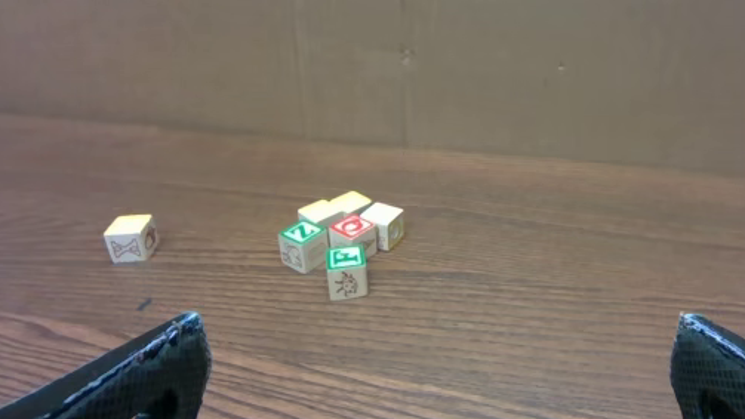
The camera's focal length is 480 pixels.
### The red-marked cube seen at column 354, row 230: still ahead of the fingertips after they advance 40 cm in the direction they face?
nope

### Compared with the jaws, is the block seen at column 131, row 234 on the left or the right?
left

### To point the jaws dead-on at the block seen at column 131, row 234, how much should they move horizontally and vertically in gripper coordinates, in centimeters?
left: 26.6 cm; down: 15.6 cm

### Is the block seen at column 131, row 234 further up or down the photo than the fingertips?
up

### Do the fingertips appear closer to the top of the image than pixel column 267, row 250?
nope

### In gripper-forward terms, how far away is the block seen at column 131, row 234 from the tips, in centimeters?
27.6 cm

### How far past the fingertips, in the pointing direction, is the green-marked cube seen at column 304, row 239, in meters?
0.268 m

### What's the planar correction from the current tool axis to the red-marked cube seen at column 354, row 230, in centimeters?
left: 7.3 cm; down: 15.5 cm

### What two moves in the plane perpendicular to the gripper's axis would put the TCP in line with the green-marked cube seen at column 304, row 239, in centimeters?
left: 11.3 cm; down: 15.4 cm

